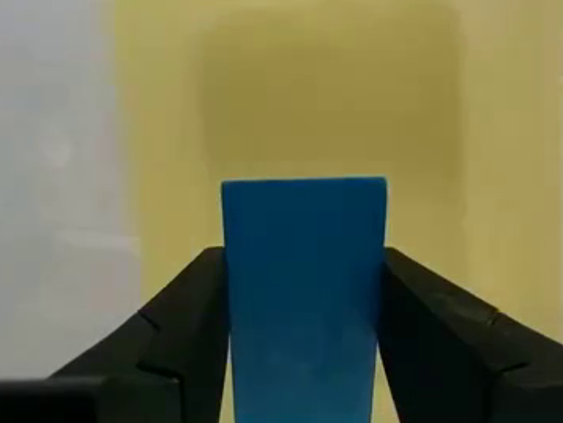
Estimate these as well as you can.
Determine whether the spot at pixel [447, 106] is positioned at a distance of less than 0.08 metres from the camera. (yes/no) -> No.
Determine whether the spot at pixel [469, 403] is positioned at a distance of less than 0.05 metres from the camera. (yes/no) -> No.
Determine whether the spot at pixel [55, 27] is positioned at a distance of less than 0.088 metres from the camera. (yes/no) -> No.
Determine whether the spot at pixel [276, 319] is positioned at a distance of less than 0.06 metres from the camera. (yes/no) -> No.
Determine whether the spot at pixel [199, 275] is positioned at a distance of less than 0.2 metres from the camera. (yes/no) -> Yes.
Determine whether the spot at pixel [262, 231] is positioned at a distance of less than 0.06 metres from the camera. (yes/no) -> No.
